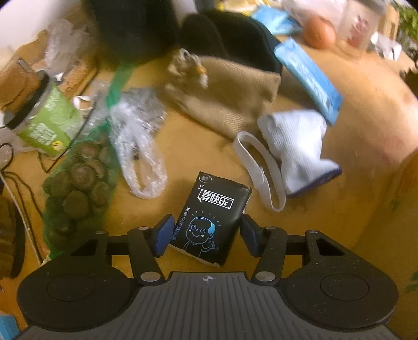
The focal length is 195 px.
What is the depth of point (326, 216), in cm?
17.5
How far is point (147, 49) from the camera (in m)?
0.27
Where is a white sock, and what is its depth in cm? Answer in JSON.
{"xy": [298, 146], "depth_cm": 16.2}
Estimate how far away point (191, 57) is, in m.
0.18
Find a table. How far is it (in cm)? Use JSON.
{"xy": [366, 130], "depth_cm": 20.9}
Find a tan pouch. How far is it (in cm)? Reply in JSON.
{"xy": [230, 96], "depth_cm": 19.6}
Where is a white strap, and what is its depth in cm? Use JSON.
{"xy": [258, 167], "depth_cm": 18.9}
